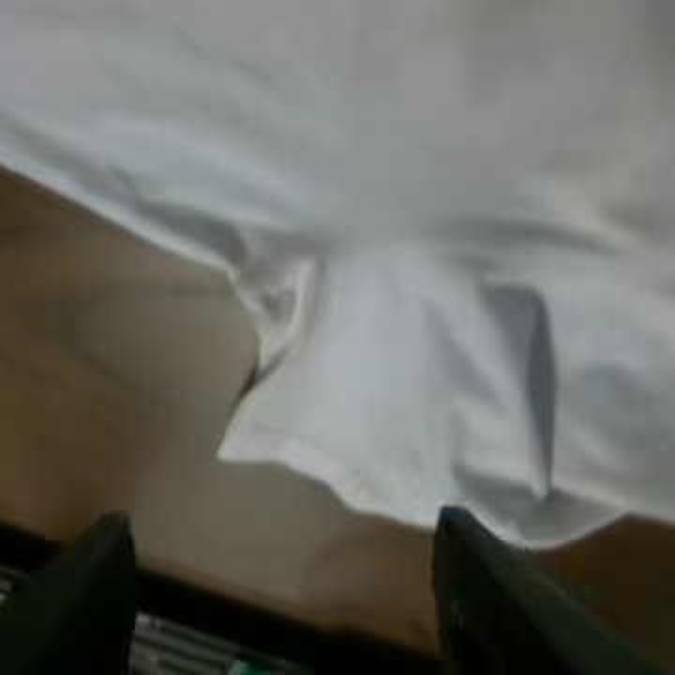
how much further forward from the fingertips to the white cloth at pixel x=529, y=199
Approximately 0.107 m.
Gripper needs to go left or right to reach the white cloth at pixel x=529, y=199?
The white cloth at pixel x=529, y=199? right.
